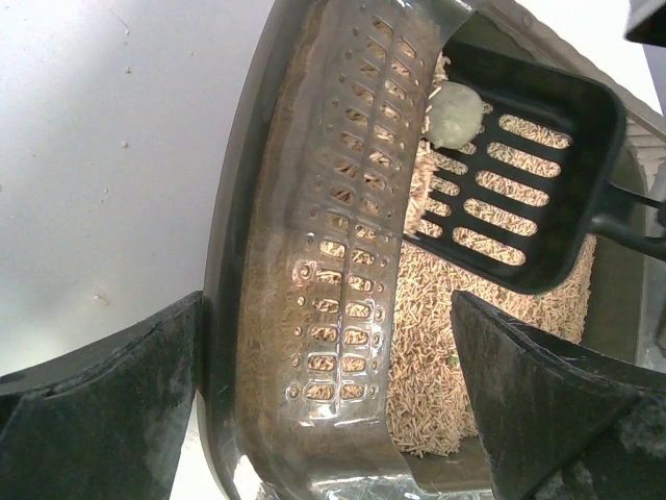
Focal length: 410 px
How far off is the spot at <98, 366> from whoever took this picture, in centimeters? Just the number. 8.2
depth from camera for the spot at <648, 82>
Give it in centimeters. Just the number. 51.8
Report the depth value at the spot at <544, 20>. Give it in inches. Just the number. 14.7
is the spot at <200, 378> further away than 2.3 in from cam Yes
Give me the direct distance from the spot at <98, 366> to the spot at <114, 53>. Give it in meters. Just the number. 0.146
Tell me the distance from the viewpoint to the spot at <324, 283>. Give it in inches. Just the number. 4.8
